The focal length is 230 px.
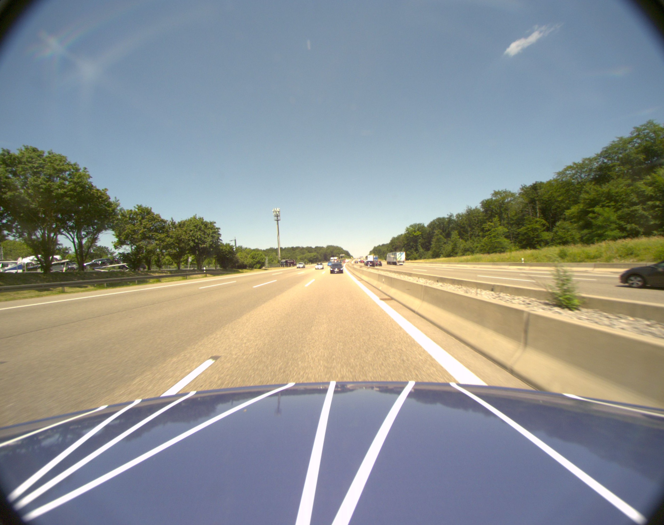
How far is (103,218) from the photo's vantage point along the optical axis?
2399 centimetres

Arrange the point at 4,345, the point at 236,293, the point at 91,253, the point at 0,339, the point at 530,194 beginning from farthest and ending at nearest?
the point at 530,194, the point at 91,253, the point at 236,293, the point at 0,339, the point at 4,345

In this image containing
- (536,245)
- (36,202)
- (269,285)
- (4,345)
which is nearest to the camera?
(4,345)

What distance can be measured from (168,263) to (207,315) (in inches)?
2980

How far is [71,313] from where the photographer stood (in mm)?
8776

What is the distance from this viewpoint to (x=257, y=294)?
12846 mm

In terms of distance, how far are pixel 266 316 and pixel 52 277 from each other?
2614cm

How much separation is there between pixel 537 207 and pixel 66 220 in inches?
3962

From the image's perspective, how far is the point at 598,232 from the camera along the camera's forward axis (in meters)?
33.2

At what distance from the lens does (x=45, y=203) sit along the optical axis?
60.3 feet

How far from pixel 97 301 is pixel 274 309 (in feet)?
33.6

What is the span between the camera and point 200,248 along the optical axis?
133 ft

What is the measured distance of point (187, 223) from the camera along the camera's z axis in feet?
132

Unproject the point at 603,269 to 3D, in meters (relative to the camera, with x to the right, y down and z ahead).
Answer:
(24.08, 0.37, 20.76)

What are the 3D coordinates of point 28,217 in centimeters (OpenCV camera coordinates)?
(-2513, -391, 1920)

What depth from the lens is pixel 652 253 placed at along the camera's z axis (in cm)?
2129

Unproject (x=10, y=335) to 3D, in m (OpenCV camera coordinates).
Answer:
(-8.32, 1.81, 6.01)

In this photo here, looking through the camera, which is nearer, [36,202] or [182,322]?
[182,322]

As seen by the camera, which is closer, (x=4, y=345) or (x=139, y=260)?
(x=4, y=345)

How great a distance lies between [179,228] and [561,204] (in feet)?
324

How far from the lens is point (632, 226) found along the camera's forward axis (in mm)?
30819

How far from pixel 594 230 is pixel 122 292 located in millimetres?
55903
